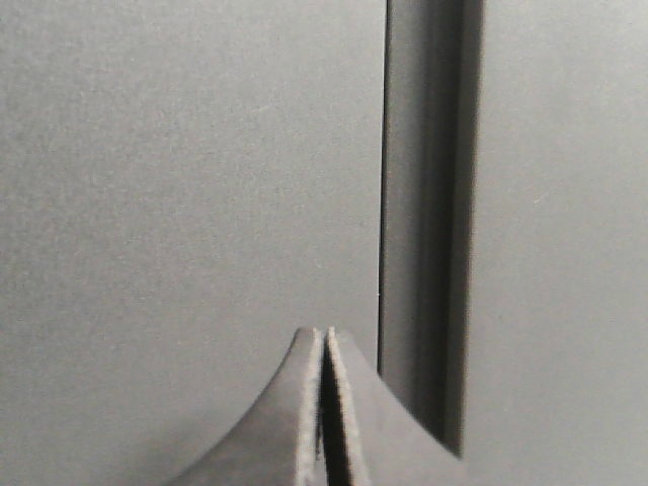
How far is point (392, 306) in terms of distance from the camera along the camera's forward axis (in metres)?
0.246

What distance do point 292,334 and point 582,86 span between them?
0.638 feet

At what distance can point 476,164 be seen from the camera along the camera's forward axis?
235mm

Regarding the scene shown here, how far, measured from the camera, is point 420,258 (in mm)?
252

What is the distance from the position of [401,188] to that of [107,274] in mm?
136

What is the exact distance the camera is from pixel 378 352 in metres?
0.242

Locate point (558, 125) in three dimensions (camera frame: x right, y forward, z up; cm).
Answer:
(11.9, 25.6, 5.0)

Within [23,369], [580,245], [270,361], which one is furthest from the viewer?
[580,245]

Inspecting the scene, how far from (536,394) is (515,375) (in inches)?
0.91

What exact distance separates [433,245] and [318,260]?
0.074 metres

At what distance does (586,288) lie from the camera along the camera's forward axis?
0.289 m

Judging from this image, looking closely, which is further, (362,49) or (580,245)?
(580,245)

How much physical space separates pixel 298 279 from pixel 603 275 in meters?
0.196

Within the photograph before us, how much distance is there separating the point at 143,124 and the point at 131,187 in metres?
0.021

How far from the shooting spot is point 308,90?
7.82 inches

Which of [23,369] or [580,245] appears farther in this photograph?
[580,245]

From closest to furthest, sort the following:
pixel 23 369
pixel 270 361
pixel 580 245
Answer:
1. pixel 23 369
2. pixel 270 361
3. pixel 580 245

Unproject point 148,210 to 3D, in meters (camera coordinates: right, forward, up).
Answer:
(-0.059, 0.168, 0.004)

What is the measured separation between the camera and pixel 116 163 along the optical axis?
0.529ft

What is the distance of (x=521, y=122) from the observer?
245mm

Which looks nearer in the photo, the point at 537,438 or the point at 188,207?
the point at 188,207

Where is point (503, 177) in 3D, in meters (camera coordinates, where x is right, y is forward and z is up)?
(0.087, 0.244, 0.022)

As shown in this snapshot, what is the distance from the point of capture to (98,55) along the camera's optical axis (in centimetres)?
15.5
